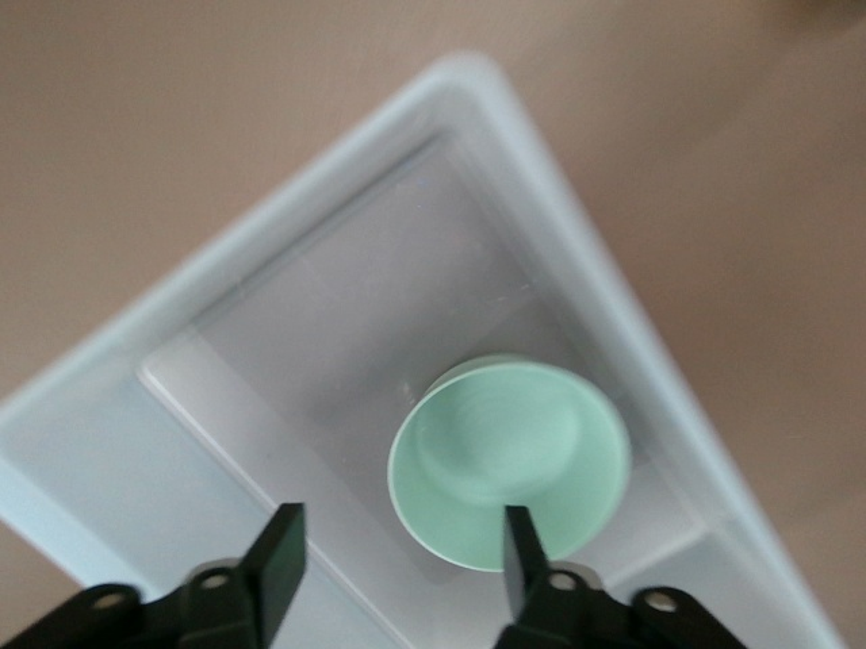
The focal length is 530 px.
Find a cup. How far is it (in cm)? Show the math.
Position in the image: (509, 429)
Endpoints: (409, 416), (611, 517)
Size in pixels = √((611 - 409)² + (517 - 416)²) = 226 px
Real size ≈ 12.1 cm
Distance = focal length × real size / size in pixels = 530 × 12.1 / 226 = 28.4 cm
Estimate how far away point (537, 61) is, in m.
0.251
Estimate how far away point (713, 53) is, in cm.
25.1
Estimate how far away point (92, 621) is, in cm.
9.8
